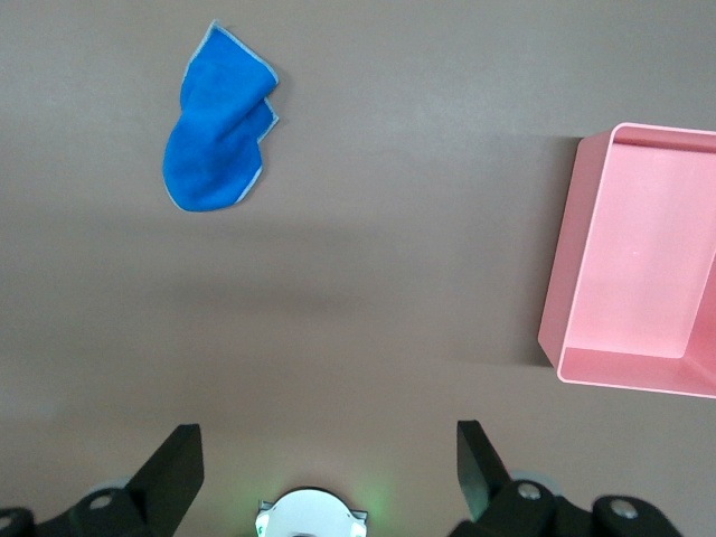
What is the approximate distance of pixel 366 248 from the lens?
2.062ft

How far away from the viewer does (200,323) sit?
0.669 metres

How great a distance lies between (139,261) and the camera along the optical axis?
64.9 centimetres

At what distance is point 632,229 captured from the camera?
1.965 feet

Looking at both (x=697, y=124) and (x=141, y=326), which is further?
(x=141, y=326)

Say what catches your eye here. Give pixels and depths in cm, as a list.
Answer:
- blue cloth (218,140): 55.0 cm
- pink bin (558,281): 58.6 cm

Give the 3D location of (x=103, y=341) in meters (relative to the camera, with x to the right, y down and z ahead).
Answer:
(-0.409, 0.114, 0.683)

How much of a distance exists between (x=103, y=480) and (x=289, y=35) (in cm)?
78.5

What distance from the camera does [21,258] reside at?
2.153ft

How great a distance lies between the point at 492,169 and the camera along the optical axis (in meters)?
0.594

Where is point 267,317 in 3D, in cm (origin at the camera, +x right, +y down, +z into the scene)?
(-14.1, 7.1, 66.1)

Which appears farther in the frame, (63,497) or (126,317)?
(63,497)

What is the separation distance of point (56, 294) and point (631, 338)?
34.64 inches

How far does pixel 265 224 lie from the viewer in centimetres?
62.8

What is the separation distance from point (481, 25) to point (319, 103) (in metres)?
0.232

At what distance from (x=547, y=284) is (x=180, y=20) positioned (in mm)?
623

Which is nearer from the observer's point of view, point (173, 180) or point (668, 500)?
point (173, 180)

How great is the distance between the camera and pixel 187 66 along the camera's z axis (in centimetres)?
58.2
